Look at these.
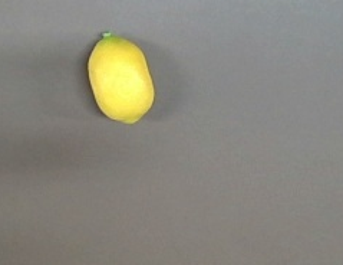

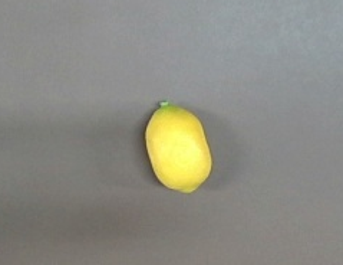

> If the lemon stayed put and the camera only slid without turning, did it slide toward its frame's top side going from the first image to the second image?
yes
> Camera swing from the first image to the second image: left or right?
left
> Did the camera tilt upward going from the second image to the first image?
no
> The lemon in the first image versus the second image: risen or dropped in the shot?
risen
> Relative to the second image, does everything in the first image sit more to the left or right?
left
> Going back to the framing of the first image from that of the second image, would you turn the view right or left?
right
